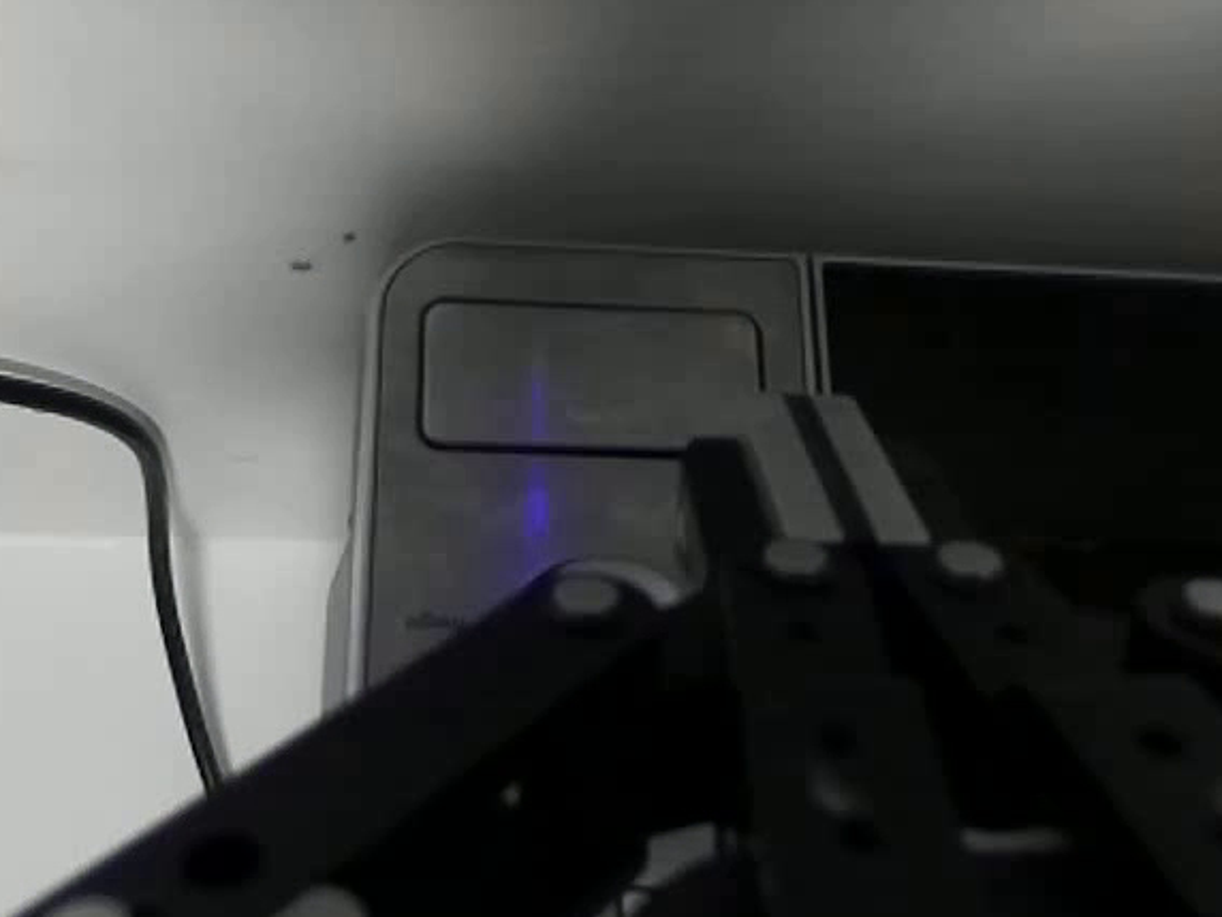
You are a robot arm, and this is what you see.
### Does the rectangular button seen at (x=575, y=381) stretch wider than 1.5 centimeters? Reply YES or NO.
YES

### how long is the rectangular button seen at (x=575, y=381)
Use centimetres. Reply in plain English.
It measures roughly 6.0 centimeters.

### What depth would a depth sensor at the camera report for the rectangular button seen at (x=575, y=381), in centimetres? Reply in plain English.
The camera is 25.5 centimeters from the rectangular button seen at (x=575, y=381).

